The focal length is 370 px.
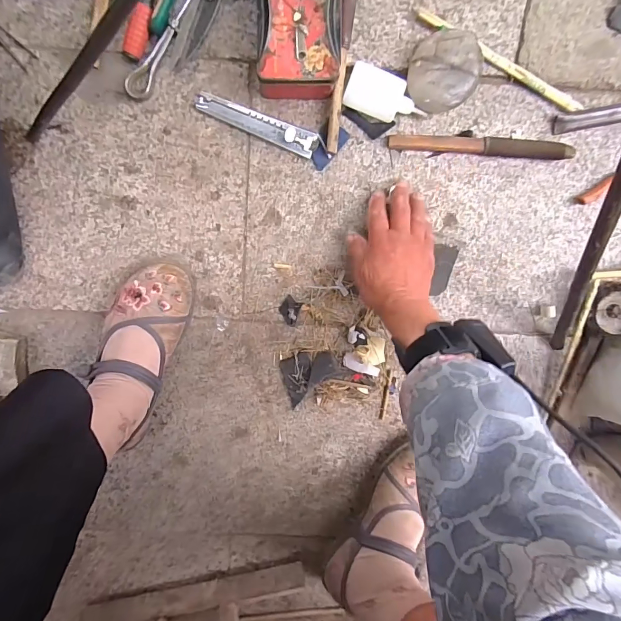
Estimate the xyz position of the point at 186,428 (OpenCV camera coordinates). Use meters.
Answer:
(-0.165, 0.156, 0.493)

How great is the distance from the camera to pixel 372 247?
0.413 m

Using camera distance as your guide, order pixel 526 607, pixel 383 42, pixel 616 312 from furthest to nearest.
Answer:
pixel 616 312, pixel 383 42, pixel 526 607

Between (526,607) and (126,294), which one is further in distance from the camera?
(126,294)

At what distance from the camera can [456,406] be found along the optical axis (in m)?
0.278

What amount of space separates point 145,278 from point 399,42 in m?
0.393

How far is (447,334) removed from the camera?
34.1cm

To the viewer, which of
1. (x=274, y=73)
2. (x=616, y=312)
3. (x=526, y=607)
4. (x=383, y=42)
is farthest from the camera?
(x=616, y=312)

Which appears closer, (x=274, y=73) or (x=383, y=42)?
(x=274, y=73)

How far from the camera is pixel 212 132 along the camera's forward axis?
42.2 centimetres

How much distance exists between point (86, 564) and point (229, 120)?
24.45 inches

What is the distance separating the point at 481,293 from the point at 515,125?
20.3 cm

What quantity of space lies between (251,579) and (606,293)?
1.929 ft

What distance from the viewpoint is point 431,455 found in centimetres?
28.1

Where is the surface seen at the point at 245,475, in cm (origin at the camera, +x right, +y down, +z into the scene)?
(-9.0, 22.3, 51.2)

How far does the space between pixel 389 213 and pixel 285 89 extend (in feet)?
0.603

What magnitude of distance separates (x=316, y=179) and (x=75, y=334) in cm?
36.3

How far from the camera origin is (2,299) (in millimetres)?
448

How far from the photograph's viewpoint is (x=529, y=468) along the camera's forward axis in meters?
0.241

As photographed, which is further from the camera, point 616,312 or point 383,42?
point 616,312

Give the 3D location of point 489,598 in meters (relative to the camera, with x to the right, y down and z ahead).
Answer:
(0.093, 0.150, 0.208)

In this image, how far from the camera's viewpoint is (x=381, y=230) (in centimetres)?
41.5

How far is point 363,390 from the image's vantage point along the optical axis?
49.5 centimetres
